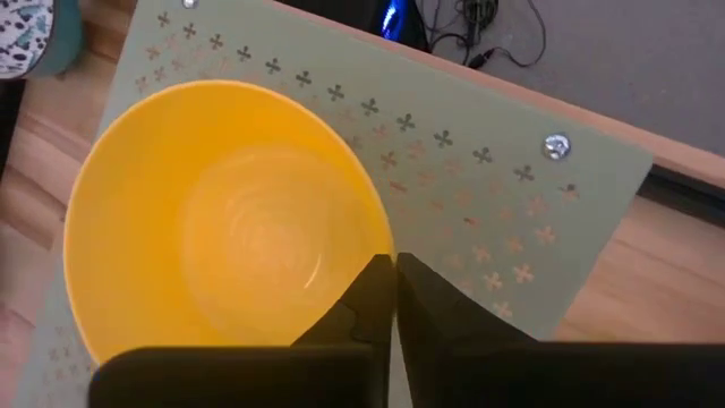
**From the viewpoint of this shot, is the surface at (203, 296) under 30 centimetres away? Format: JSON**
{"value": true}

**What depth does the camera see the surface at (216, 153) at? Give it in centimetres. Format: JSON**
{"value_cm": 14.7}

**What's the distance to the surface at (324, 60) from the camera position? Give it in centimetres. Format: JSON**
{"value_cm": 15.2}

